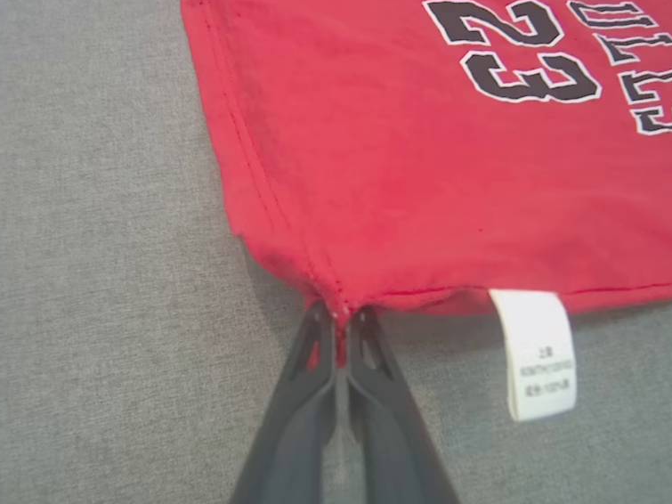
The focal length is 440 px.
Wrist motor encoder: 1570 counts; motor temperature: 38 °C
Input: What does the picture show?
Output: A gripper is at the edge of a red garment with black, white-outlined numbers and letters and a white tag, lying on a grey surface.
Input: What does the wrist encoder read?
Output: The wrist encoder reads 1570 counts.
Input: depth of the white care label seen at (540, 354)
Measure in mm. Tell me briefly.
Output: The depth is 108 mm.
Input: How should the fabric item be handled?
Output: Pinch it gently by the edge and lift slowly so the fabric doesn't snag or stretch.
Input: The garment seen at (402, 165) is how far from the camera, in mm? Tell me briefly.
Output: 207 mm, roughly.
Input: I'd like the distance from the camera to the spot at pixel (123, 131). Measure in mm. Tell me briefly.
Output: Somewhere near 219 mm.
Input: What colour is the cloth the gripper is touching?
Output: The cloth is red.
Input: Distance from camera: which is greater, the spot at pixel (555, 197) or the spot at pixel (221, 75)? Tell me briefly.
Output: The more distant is the spot at pixel (221, 75).
